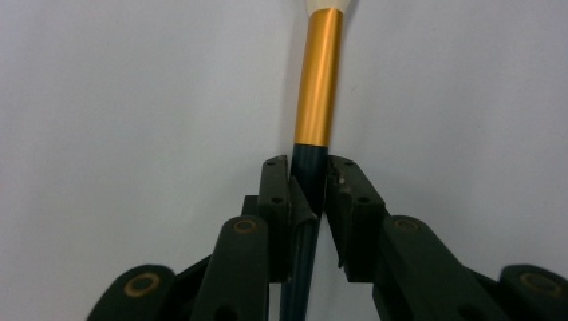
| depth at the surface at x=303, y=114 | 9.2 cm. |
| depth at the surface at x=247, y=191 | 11.2 cm. |
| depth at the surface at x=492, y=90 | 11.0 cm. |
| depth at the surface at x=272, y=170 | 8.6 cm. |
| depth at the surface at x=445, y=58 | 11.0 cm. |
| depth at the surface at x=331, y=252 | 9.9 cm. |
